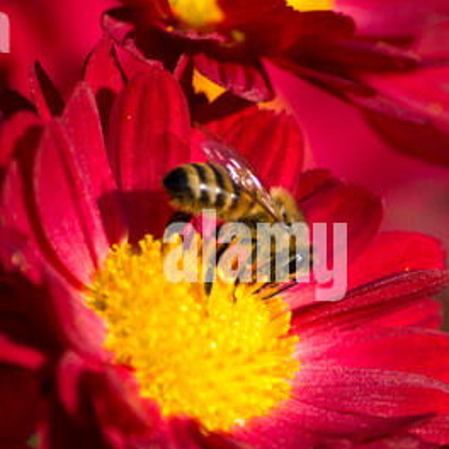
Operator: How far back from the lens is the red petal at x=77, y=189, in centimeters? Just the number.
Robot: 15
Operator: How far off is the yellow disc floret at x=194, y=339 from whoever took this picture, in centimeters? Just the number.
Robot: 15
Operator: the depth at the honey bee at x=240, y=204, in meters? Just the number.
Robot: 0.15
